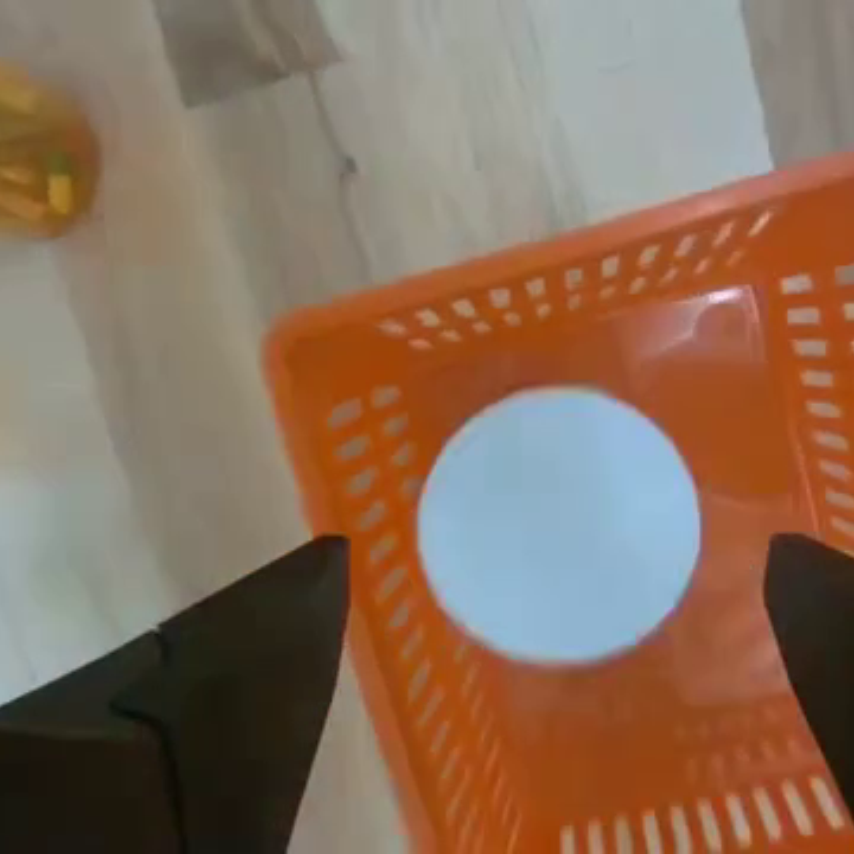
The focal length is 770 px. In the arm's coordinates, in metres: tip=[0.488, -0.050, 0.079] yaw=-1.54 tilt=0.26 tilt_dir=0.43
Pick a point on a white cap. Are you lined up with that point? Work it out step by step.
White cap: at (561, 501)
Where the gripper would land: (561, 542)
Gap right in the image ≈ -0.001 m
Gap up in the image ≈ 0.006 m
Image right, in the arm's axes = (cos(yaw), sin(yaw)) = (cos(-1.54), sin(-1.54)) = (0.031, -1.000)
Image up, in the arm's axes = (-sin(yaw), cos(yaw)) = (1.000, 0.031)
Move = gap right · image right + gap up · image up = -0.001 · (0.031, -1.000) + 0.006 · (1.000, 0.031) = (0.006, 0.001) m
Target = tip + move = (0.488, -0.050) + (0.006, 0.001) = (0.494, -0.049) m
Length of the move = √(0.006² + 0.001²) = 0.006 m
Lined up (within 0.02 m)? 0.006 < 0.02, so yes
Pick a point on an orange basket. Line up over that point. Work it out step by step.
Orange basket: at (738, 307)
Where the gripper would land: (561, 542)
Gap right in the image ≈ 0.040 m
Gap up in the image ≈ 0.038 m
Image right, in the arm's axes = (cos(yaw), sin(yaw)) = (cos(-1.54), sin(-1.54)) = (0.031, -1.000)
Image up, in the arm's axes = (-sin(yaw), cos(yaw)) = (1.000, 0.031)
Move = gap right · image right + gap up · image up = 0.040 · (0.031, -1.000) + 0.038 · (1.000, 0.031) = (0.039, -0.039) m
Target = tip + move = (0.488, -0.050) + (0.039, -0.039) = (0.527, -0.089) m
Length of the move = √(0.039² + (-0.039)²) = 0.055 m
Lined up before the move (within 0.02 m)? 0.055 ≥ 0.02, so no
